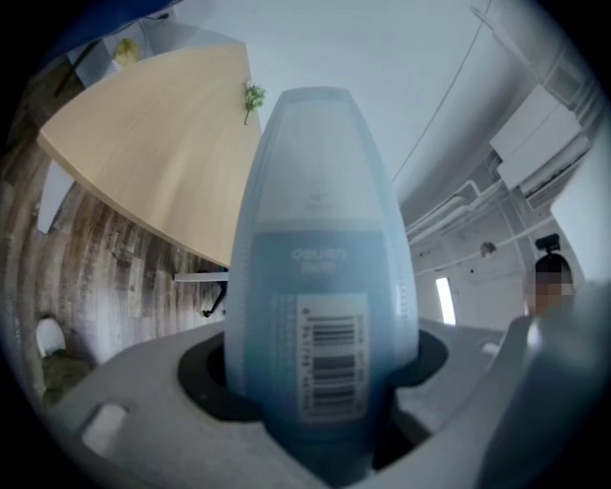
1. How far does the camera sit from the point at (273, 184)?
(A) 4.6 cm (B) 2.5 cm (C) 8.6 cm (D) 1.3 cm
(C)
2. Range to the point at (214, 339)?
(A) 4.0 cm (B) 6.4 cm
(B)
3. Looking at this photo, would you say the point at (336, 159) is nearer to the camera than the point at (352, 320)?
(A) No (B) Yes
(A)
4. Camera distance of the point at (390, 284)?
(A) 29.4 cm (B) 13.9 cm (C) 62.4 cm (D) 6.6 cm
(D)
5. The point at (390, 284) is how far from the point at (352, 320) (centimetres)?
2.6 cm
6. Quick one: depth of the point at (265, 189)?
(A) 8.5 cm (B) 5.5 cm (C) 13.2 cm
(A)
7. What's the length of the vector from the point at (214, 339) to the point at (336, 159)?
(A) 33.5 cm (B) 21.5 cm (C) 8.9 cm (D) 13.9 cm
(D)
